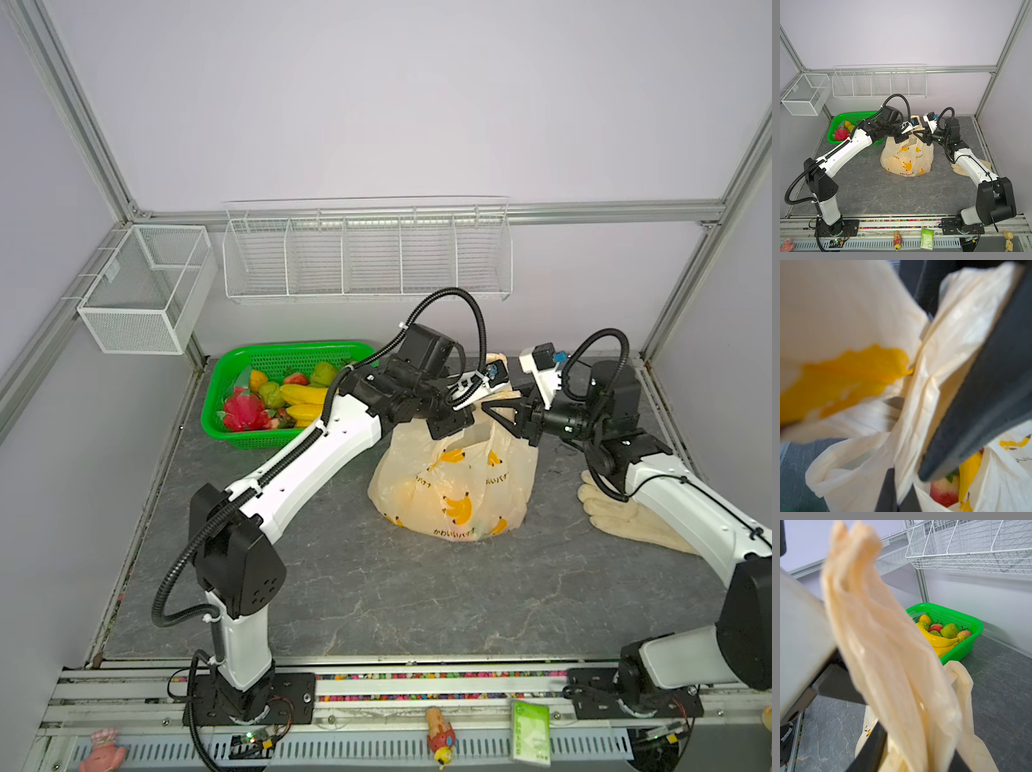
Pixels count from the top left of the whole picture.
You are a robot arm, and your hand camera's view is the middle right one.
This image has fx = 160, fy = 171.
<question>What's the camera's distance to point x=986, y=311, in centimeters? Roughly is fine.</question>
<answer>5</answer>
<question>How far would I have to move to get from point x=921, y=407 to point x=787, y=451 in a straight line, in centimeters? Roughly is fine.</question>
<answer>51</answer>
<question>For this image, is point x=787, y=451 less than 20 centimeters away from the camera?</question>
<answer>No</answer>
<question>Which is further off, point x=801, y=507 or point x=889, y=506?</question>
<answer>point x=801, y=507</answer>
